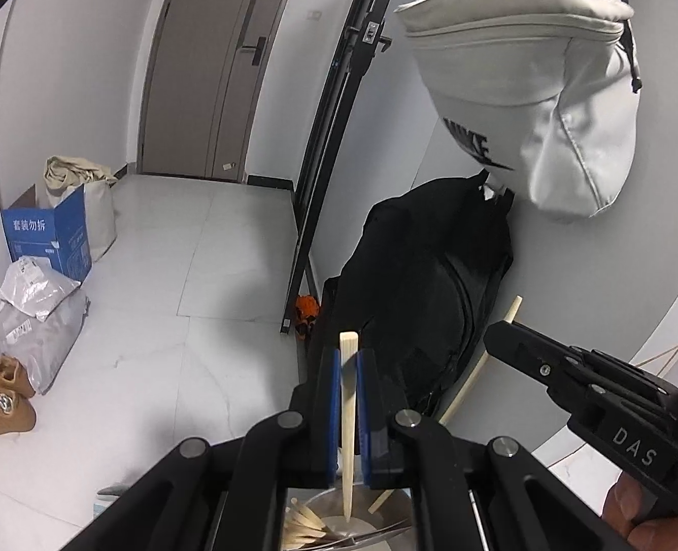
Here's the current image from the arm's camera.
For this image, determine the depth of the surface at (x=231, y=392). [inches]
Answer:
33.0
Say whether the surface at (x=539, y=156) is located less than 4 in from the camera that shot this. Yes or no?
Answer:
No
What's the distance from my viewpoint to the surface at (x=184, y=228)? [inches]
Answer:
58.4
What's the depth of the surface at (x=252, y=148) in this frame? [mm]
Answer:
2061
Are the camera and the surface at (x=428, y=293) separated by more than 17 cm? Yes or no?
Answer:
Yes
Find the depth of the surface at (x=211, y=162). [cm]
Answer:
204.5
